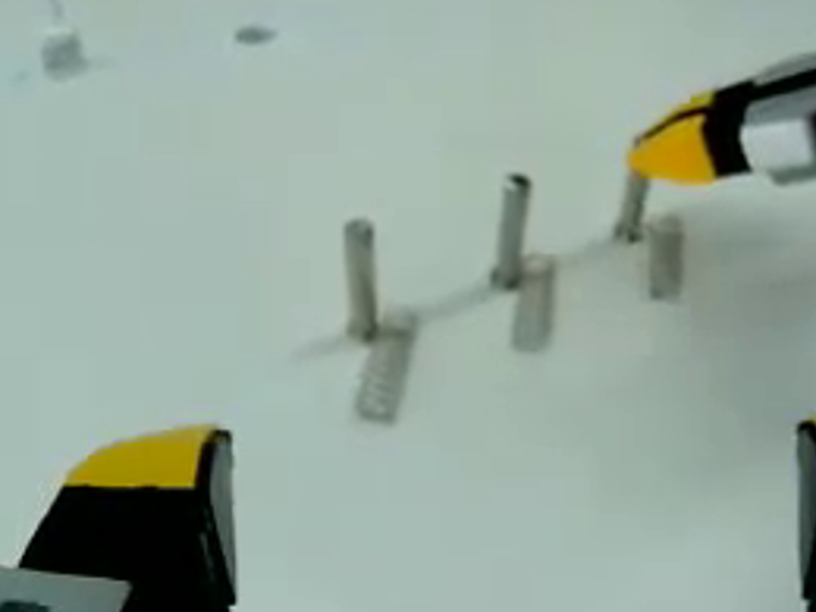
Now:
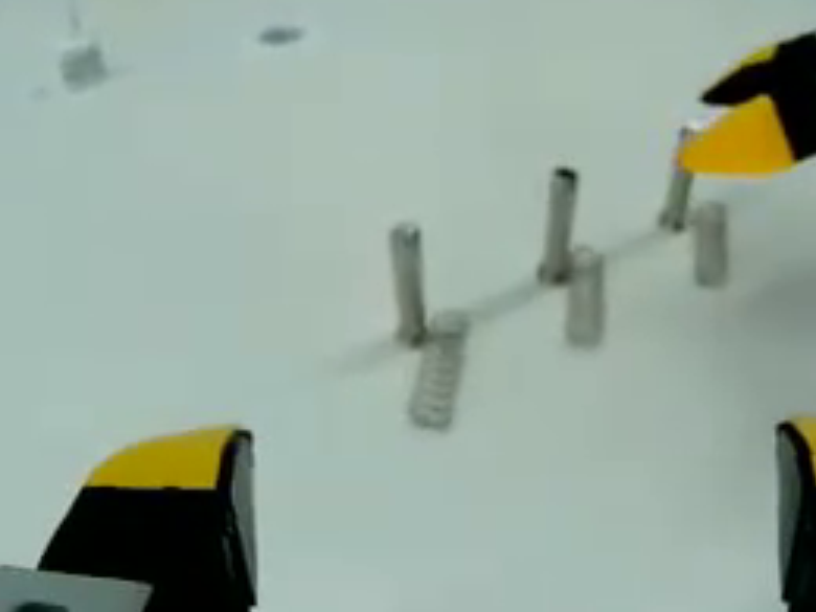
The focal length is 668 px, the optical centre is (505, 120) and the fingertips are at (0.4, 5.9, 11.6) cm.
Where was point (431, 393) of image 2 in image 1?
[378, 386]
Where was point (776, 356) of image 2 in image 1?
[732, 368]
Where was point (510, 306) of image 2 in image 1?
[460, 306]
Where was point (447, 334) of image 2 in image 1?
[397, 330]
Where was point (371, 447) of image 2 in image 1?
[321, 439]
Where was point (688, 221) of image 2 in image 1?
[644, 232]
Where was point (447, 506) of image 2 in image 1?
[391, 499]
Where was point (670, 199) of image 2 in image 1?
[625, 210]
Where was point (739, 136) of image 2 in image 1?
[666, 156]
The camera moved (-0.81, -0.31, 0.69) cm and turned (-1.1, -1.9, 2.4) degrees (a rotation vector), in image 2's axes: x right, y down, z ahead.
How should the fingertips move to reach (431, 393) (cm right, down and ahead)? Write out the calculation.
Match in image 1: (378, 386)
Lens distortion: too large to triangulate
Estimated depth: about 24.0 cm
Right of the camera: about -2.8 cm
Down from the camera: about 10.5 cm
Offset = (right, down, depth) - fingertips = (-2.8, 10.5, 24.0) - (0.4, 5.9, 11.6) = (-3.2, 4.6, 12.4) cm
Between the fingers? no
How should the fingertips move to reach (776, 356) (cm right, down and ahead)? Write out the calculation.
Match in image 1: (732, 368)
Lens distortion: too large to triangulate
Estimated depth: about 26.1 cm
Right of the camera: about 11.8 cm
Down from the camera: about 10.3 cm
Offset = (right, down, depth) - fingertips = (11.8, 10.3, 26.1) - (0.4, 5.9, 11.6) = (11.4, 4.4, 14.5) cm
Between the fingers? no
